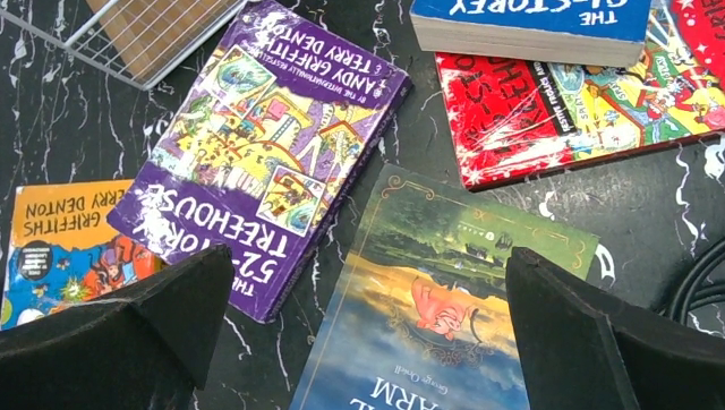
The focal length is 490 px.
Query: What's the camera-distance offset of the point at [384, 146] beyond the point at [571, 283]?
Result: 24.1 centimetres
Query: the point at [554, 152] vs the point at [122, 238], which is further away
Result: the point at [122, 238]
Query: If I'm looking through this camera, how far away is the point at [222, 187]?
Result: 34.8 centimetres
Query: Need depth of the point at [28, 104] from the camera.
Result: 45.7 centimetres
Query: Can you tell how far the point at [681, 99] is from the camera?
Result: 27.5 centimetres
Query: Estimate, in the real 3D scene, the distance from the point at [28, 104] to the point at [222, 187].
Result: 24.4 centimetres
